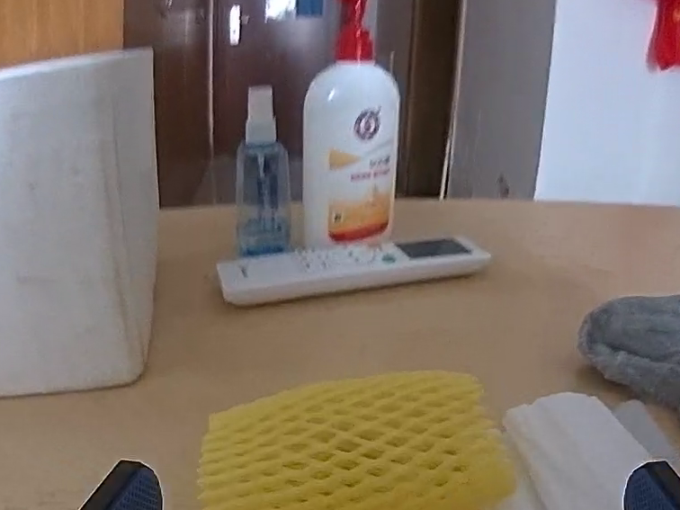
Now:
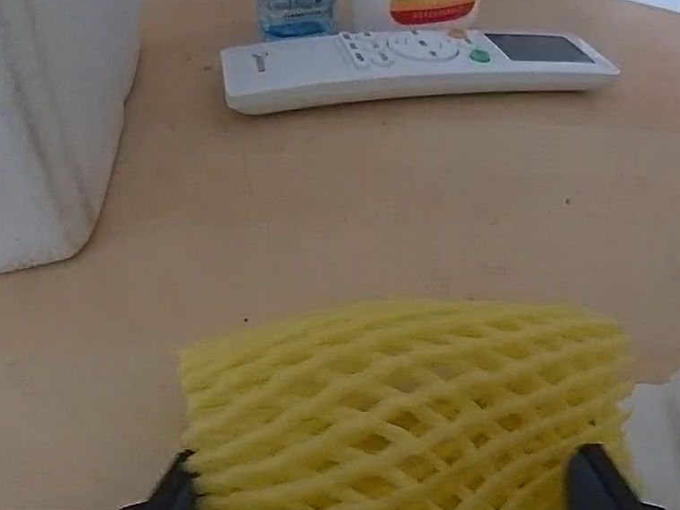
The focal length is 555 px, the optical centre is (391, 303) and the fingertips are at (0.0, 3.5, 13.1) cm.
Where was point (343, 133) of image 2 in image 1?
[300, 315]
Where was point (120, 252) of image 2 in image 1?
[163, 384]
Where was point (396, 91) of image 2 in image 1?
[333, 287]
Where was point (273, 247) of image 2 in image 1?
[260, 379]
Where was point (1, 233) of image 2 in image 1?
[87, 361]
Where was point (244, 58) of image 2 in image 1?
[232, 268]
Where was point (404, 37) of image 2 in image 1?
[338, 250]
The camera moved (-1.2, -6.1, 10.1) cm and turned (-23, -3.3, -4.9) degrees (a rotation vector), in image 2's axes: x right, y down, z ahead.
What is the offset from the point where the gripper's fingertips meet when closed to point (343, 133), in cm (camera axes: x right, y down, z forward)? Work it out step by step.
In image 1: (300, 315)
Lens distortion: too large to triangulate
Estimated depth ≈ 21.3 cm
Right of the camera ≈ -1.9 cm
Down from the camera ≈ -6.8 cm
Offset = (right, down, depth) − fingertips = (-1.9, -6.8, 21.3) − (0.0, 3.5, 13.1) = (-1.9, -10.3, 8.2) cm
If I closed now, would that point be between the fingertips? no
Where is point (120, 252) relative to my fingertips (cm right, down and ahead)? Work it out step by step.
In image 1: (163, 384)
Lens distortion: too large to triangulate
Estimated depth ≈ 16.6 cm
Right of the camera ≈ -8.9 cm
Down from the camera ≈ -1.7 cm
Offset = (right, down, depth) − fingertips = (-8.9, -1.7, 16.6) − (0.0, 3.5, 13.1) = (-8.9, -5.2, 3.5) cm
If I closed now, would that point be between the fingertips? no
